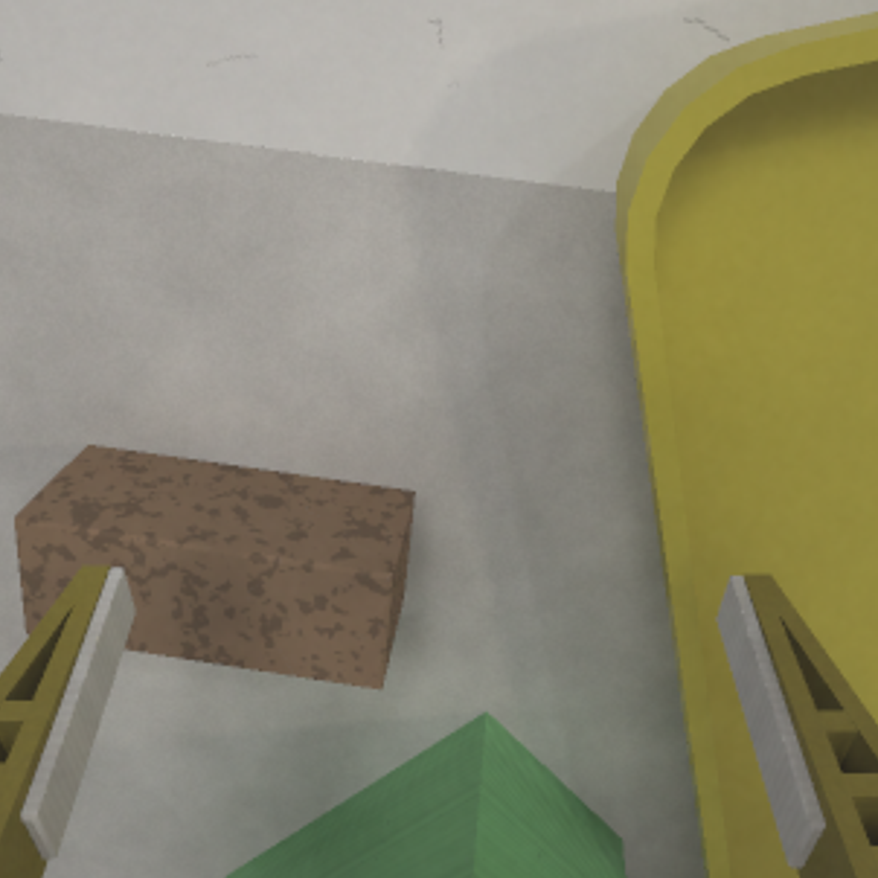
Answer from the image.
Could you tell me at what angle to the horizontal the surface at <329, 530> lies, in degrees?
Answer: 90°.
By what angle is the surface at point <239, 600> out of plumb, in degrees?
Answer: 90°.
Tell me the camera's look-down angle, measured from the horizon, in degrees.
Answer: 63°.
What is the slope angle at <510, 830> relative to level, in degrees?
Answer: 90°.
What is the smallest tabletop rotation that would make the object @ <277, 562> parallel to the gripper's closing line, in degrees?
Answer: 5°.
